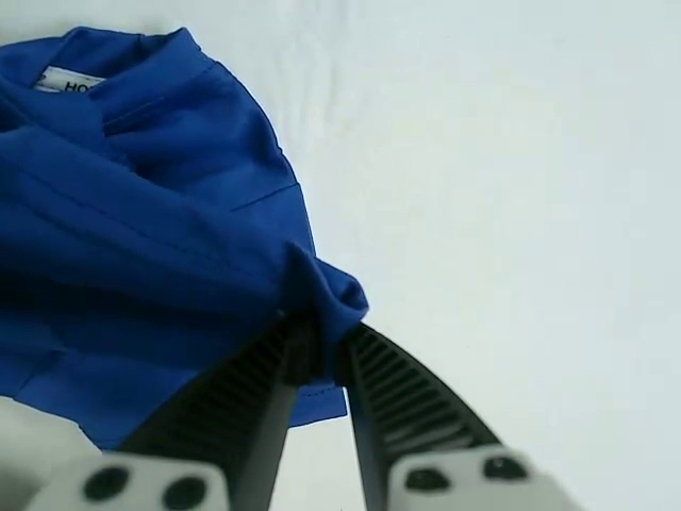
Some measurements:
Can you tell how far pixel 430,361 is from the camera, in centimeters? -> 22.9 centimeters from the camera.
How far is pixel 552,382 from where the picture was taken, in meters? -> Estimated at 0.249 meters.
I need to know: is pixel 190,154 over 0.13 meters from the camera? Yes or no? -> yes
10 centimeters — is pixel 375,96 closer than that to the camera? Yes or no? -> no
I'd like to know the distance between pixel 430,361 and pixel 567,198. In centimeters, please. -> approx 10.8 centimeters
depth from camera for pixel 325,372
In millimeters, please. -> That's 131 millimeters.
